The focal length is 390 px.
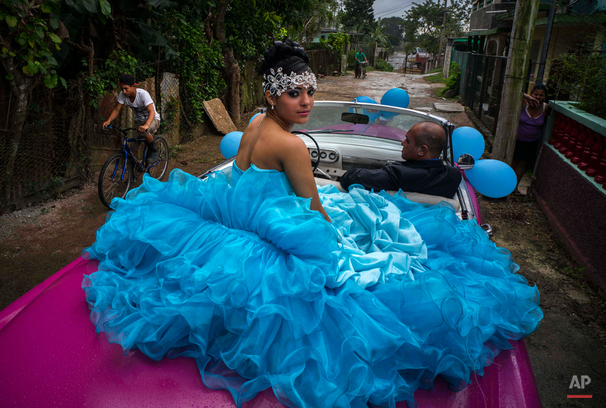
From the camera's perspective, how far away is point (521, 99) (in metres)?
5.86

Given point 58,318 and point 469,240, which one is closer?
point 58,318

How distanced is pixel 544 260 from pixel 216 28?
29.5ft

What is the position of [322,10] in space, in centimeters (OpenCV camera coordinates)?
(111, -1104, 2208)

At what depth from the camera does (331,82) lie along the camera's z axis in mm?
22172

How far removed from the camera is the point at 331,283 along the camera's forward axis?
1536 mm

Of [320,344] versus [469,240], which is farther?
[469,240]

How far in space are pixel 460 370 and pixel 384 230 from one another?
78 cm

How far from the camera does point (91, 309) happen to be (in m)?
1.74

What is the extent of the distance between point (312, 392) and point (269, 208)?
0.72 meters

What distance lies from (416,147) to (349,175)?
0.51 meters

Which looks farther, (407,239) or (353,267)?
(407,239)

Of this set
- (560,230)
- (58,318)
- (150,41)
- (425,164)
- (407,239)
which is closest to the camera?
(58,318)

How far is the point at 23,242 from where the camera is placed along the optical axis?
4625 millimetres

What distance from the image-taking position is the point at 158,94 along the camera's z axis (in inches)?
299

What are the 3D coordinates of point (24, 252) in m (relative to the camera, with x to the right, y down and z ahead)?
(-3.18, 0.55, 4.43)

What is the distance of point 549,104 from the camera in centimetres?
582

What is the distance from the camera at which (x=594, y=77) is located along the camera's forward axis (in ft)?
16.5

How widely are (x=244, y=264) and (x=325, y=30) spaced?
38.7 metres

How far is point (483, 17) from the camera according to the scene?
816 inches

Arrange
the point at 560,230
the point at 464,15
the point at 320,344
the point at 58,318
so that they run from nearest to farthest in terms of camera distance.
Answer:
the point at 320,344 → the point at 58,318 → the point at 560,230 → the point at 464,15

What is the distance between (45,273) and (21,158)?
1896 millimetres

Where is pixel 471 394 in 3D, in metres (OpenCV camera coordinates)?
(0.63, 0.71, 1.45)
